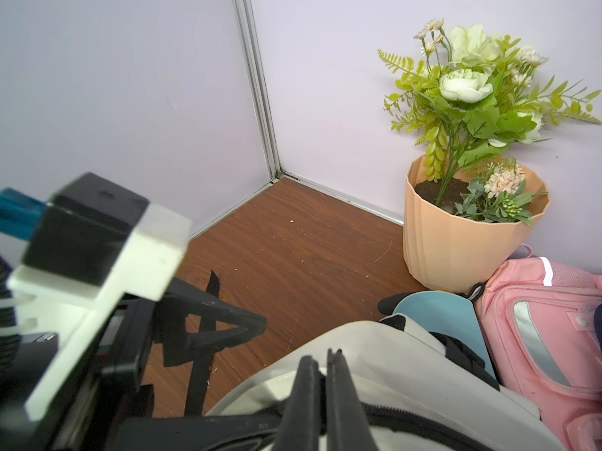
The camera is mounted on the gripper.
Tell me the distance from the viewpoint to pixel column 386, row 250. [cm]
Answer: approx. 56.0 centimeters
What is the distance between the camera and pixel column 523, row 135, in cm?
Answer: approx. 31.9 centimeters
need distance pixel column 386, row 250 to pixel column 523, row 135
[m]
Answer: approx. 0.305 meters
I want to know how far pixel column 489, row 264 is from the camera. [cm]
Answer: approx. 38.5 centimeters
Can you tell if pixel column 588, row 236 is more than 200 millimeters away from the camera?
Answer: yep
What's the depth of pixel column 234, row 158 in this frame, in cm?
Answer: approx. 71.1 centimeters
